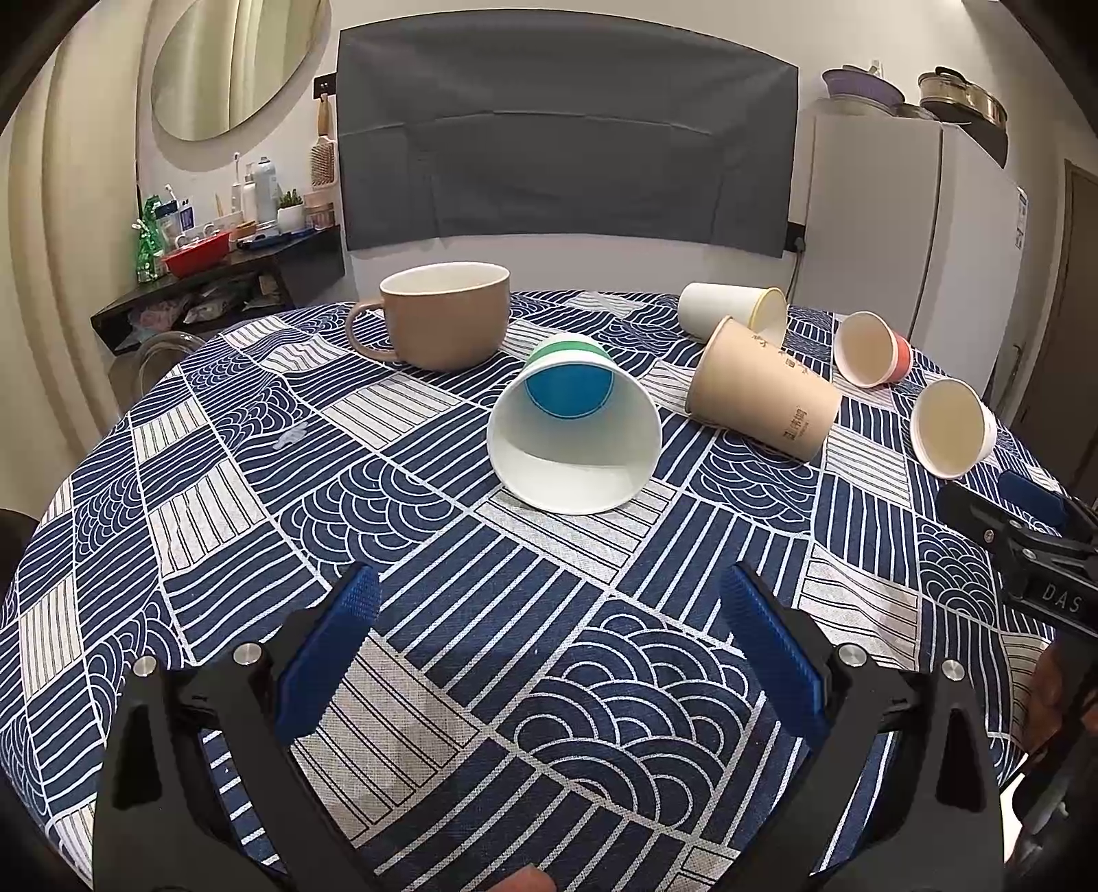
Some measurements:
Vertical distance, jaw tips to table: 3.5 cm
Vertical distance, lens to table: 14.1 cm
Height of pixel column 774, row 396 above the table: 4.1 cm
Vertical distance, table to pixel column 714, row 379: 4.0 cm
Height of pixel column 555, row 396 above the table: 1.9 cm
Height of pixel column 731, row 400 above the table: 3.0 cm
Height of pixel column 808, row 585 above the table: 0.0 cm
